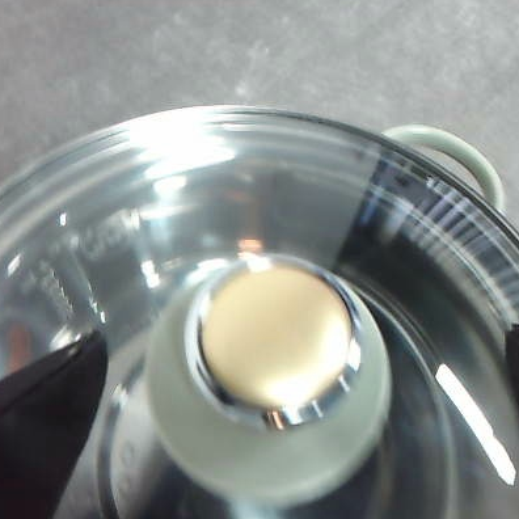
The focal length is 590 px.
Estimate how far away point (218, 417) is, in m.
0.158
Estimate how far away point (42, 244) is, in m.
0.227
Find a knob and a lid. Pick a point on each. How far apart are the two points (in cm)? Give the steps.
Knob: at (271, 387), depth ≈ 14.8 cm
Lid: at (271, 240), depth ≈ 28.3 cm
Difference across the image ≈ 3.4 cm
Depth difference = 28.3 − 14.8 = 13.5 cm
Distance = √(difference across the image² + depth difference²) = √(3.4² + 13.5²) = 13.9 cm
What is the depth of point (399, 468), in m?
0.274
